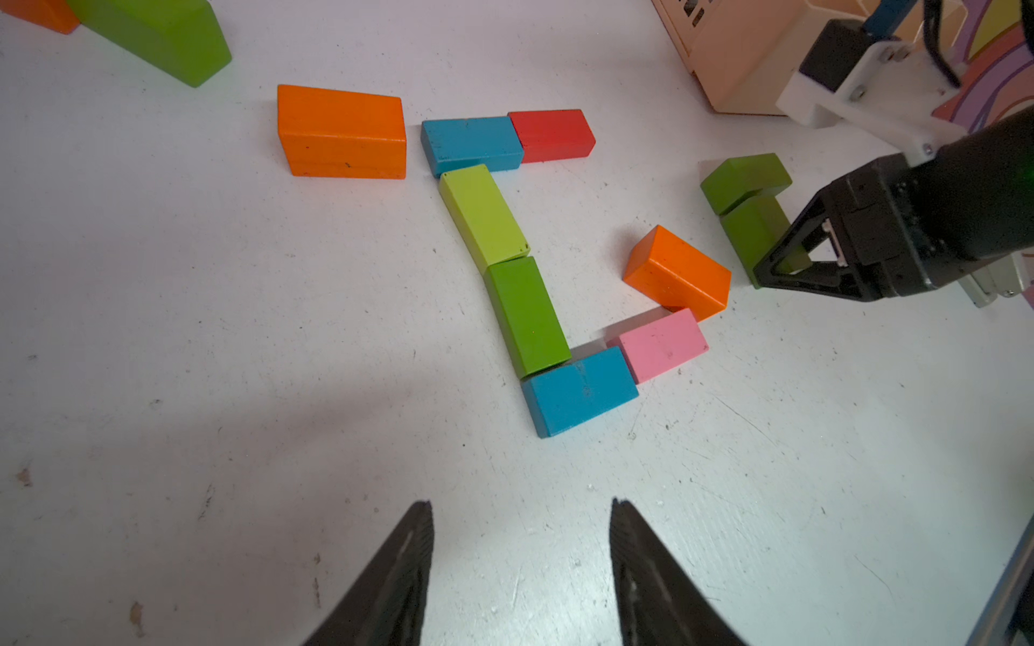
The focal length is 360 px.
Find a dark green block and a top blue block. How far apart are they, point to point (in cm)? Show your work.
Dark green block: pixel (536, 344), depth ≈ 19.3 cm
Top blue block: pixel (461, 142), depth ≈ 22.2 cm
Offset across the image ≈ 12.3 cm
Depth offset = 22.2 - 19.3 = 2.9 cm
Straight-line distance = √(offset across the image² + depth offset²) = √(12.3² + 2.9²) = 12.6 cm
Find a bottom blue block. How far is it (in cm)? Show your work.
Position in the image: (572, 393)
Edges: (530, 411), (629, 371)
Apparent size = √((629 - 530)² + (411 - 371)²) = 107 px
Physical size ≈ 6.0 cm
Depth = focal length · physical size / apparent size = 360 · 6.0 / 107 = 20.2 cm
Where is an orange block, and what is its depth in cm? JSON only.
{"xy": [342, 131], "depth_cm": 18.2}
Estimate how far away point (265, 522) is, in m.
0.145
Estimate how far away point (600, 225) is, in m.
0.254
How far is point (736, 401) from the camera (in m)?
0.239
